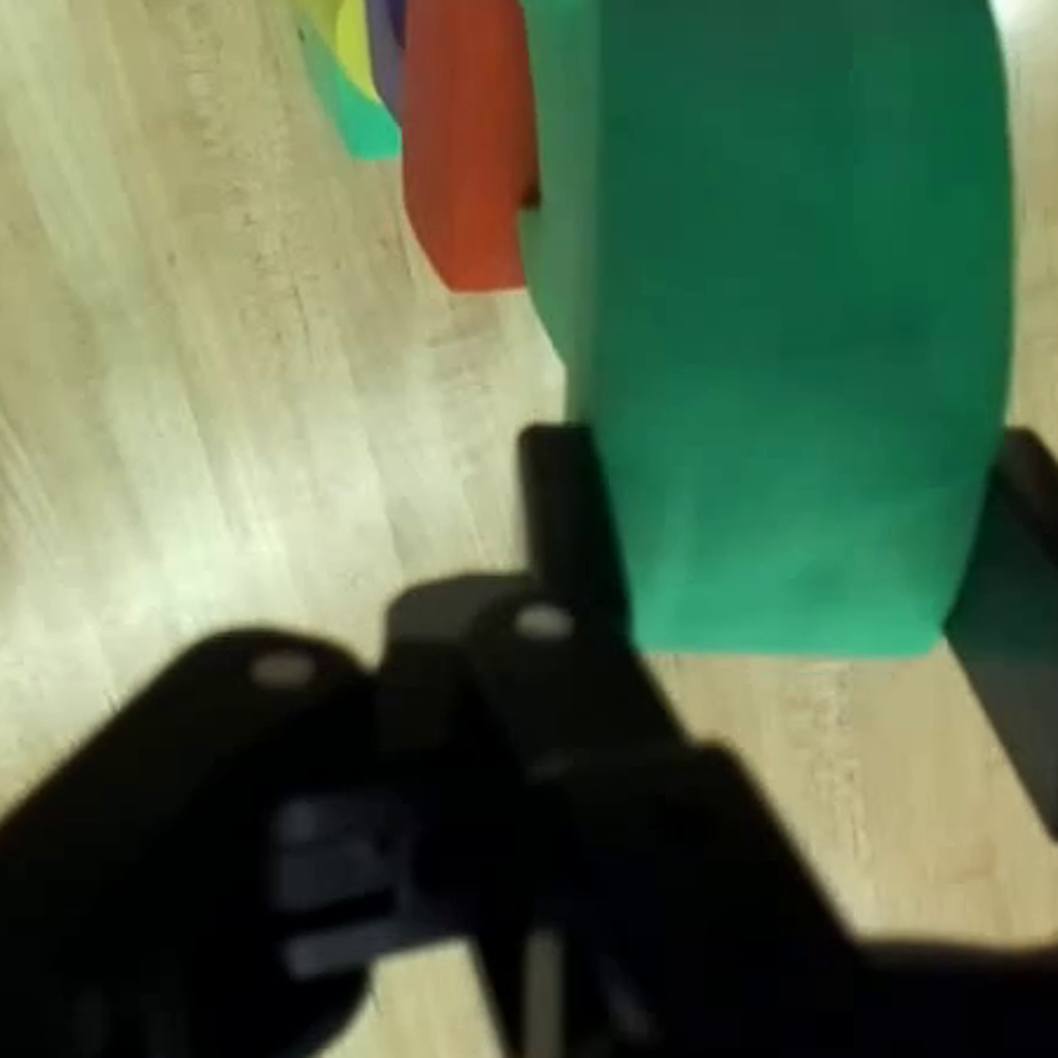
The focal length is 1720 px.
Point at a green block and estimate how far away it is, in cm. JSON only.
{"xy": [795, 360], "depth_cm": 15.9}
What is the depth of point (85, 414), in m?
0.566
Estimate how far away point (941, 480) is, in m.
0.160
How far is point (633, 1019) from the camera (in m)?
0.083
